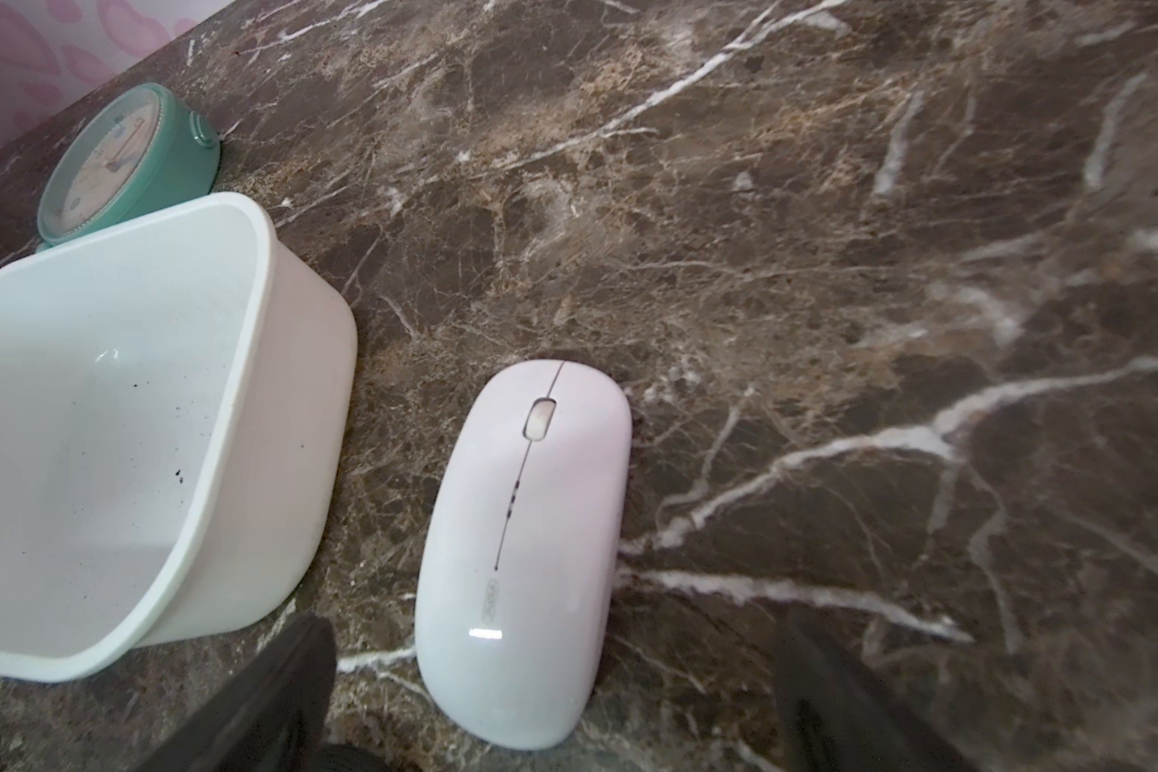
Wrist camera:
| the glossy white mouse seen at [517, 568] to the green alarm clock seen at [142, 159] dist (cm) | 34.7 |
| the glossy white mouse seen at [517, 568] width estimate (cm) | 5.7 |
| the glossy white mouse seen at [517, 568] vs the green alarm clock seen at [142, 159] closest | glossy white mouse |
